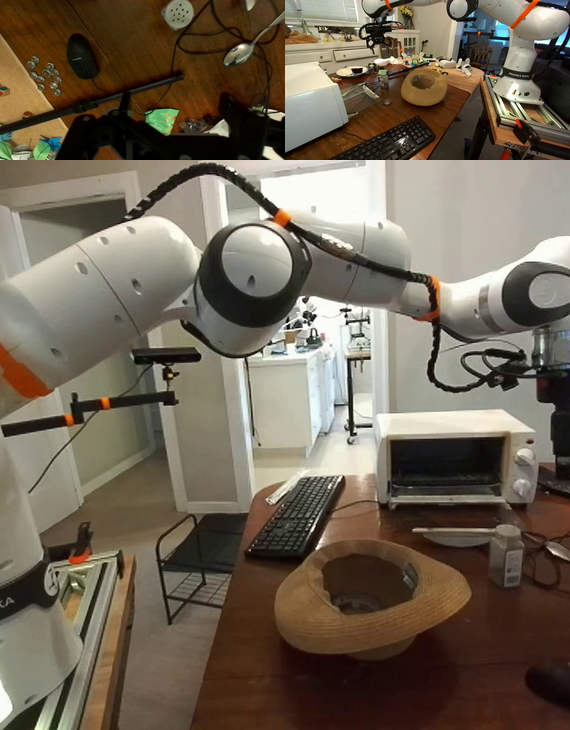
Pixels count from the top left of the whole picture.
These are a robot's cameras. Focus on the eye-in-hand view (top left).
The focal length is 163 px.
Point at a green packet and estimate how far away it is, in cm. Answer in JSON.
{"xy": [162, 120], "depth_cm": 42.6}
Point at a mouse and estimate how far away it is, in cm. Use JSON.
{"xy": [81, 56], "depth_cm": 36.4}
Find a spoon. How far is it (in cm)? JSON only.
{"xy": [239, 54], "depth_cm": 34.2}
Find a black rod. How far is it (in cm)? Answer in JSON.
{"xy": [142, 87], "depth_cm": 38.3}
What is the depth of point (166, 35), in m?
0.348
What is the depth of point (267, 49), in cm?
34.0
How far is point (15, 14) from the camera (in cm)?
36.5
